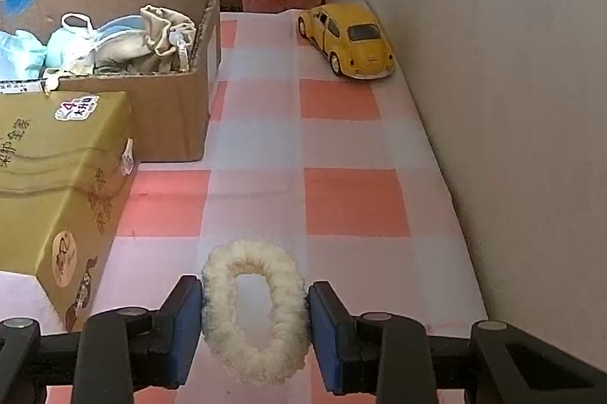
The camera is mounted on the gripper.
A gripper sweeps horizontally across the image from the left edge to the right edge. Which does it pass first, the yellow toy car or the gold tissue pack?
Answer: the gold tissue pack
If the gold tissue pack were shoved sideways into the yellow toy car, which side of the gold tissue pack would take the hit, right or left, as the camera sees it?
Answer: right
If a point cloud filter discards everything nearer than a cutoff distance, which of the yellow toy car or the gold tissue pack could survive while the other is cut?
Answer: the yellow toy car
Would the gold tissue pack need a longer hook than the yellow toy car to pull it in to the camera?
Answer: no
